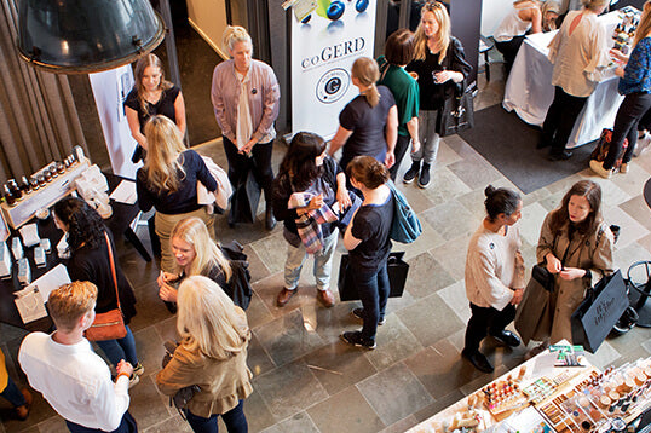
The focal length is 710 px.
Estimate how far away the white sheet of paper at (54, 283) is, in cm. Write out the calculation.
Edge pixels: (39, 292), (67, 272)
Physical span ≈ 20.7 cm
Span in the image = √((67 - 39)² + (292 - 272)²) = 34 px
Depth = focal length · physical span / span in the image = 710 · 20.7 / 34 = 432.3 cm
